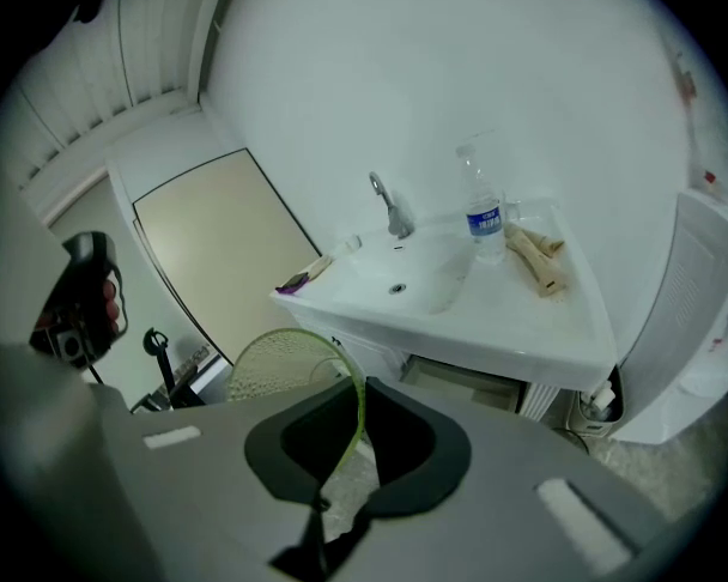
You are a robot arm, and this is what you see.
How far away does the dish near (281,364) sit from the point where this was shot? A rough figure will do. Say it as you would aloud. One hundred twenty-seven millimetres
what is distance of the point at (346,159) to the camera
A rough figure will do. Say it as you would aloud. Six hundred forty-eight millimetres
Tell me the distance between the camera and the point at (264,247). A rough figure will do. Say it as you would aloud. One thousand fifty-six millimetres
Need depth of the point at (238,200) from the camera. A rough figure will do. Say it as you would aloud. Nine hundred seventy millimetres
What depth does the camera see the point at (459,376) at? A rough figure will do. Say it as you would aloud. Three hundred forty-eight millimetres
